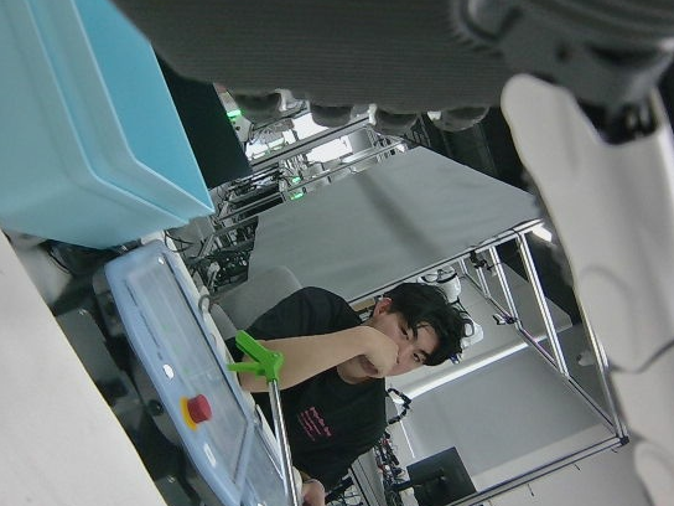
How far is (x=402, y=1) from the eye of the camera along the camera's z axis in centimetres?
7.5

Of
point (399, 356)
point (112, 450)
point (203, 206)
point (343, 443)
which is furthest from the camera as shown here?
point (343, 443)

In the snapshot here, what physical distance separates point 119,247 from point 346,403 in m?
0.947

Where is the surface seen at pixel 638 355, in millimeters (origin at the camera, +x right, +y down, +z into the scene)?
(43, 15, 82)

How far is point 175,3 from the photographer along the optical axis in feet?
0.260

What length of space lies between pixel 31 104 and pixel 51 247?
329 millimetres

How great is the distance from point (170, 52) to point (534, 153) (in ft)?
0.188

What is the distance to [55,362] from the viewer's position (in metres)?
0.426

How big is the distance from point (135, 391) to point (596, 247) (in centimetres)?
61.1

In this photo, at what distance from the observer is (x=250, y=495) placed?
2.902 ft

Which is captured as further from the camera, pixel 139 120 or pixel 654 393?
pixel 139 120

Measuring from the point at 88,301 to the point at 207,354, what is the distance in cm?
22.2

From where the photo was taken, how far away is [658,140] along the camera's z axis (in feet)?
0.234

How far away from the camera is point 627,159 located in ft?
0.238

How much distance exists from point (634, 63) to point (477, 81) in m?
0.026

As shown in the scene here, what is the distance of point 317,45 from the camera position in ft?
0.276

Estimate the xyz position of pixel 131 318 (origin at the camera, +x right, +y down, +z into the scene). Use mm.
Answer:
(-209, 66, 587)

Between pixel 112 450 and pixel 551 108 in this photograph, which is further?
pixel 112 450

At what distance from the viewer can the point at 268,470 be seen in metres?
1.036

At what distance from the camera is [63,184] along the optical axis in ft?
1.356

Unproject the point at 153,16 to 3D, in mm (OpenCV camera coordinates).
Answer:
(-27, -34, 82)

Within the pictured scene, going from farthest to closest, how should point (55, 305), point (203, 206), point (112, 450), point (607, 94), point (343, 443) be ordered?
point (343, 443)
point (55, 305)
point (203, 206)
point (112, 450)
point (607, 94)
